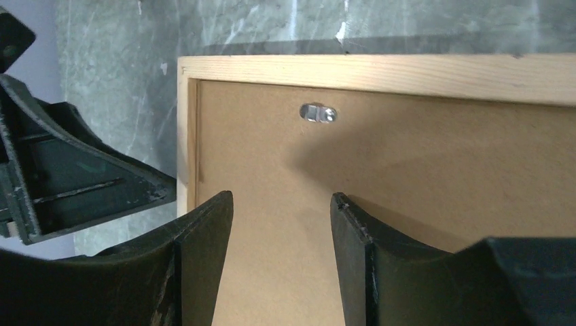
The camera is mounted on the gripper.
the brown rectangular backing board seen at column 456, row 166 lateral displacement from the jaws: 7.1 centimetres to the right
